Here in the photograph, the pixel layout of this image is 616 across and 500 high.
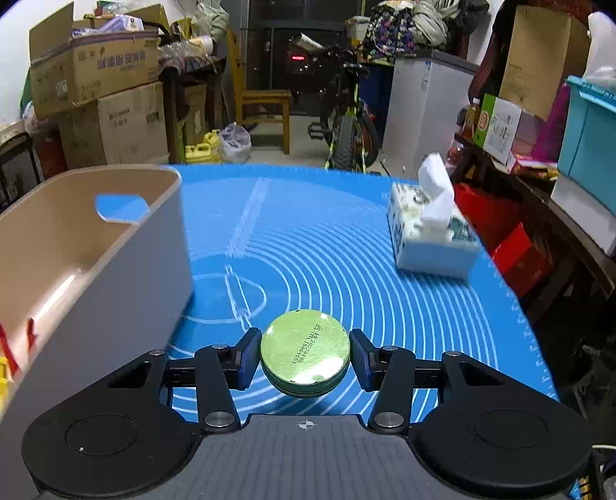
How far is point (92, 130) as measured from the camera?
665 mm

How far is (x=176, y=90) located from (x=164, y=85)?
0.09 meters

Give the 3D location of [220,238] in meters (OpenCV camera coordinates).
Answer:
(-0.107, -0.039, 0.340)

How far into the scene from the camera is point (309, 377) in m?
0.11

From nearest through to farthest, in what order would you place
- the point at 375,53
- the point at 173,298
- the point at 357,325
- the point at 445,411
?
the point at 445,411
the point at 173,298
the point at 357,325
the point at 375,53

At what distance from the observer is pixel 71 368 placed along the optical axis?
3.64 inches

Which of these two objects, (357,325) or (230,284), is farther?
(230,284)

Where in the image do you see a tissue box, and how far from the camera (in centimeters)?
(428, 238), 28.3 centimeters

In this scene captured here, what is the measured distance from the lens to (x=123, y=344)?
0.14 meters

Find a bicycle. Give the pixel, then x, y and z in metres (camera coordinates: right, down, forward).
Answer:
(346, 126), at (0.112, -0.420, 0.767)

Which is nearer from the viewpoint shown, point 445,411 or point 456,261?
point 445,411

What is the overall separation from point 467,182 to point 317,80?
2294 mm

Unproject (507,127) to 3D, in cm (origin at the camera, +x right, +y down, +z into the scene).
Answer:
(65.0, -46.7, 69.0)

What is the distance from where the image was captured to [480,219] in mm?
882

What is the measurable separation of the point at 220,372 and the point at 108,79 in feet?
3.43

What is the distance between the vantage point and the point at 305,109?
110.06 inches

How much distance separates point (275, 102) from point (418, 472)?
2017mm

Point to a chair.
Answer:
[261, 103]

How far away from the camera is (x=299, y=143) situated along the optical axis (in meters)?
2.13

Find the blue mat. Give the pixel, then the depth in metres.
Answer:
[327,247], 0.339 metres

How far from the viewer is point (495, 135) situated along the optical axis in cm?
76.0
